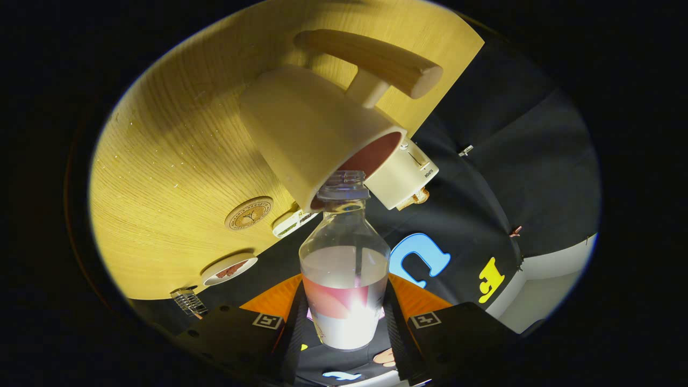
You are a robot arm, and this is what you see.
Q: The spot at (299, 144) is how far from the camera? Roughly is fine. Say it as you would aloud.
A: seven centimetres
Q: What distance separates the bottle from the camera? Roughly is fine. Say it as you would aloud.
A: nine centimetres
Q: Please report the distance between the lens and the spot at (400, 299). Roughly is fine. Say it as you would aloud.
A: nine centimetres
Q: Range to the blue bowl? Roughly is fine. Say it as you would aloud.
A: not in this picture
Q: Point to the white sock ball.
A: no white sock ball in view
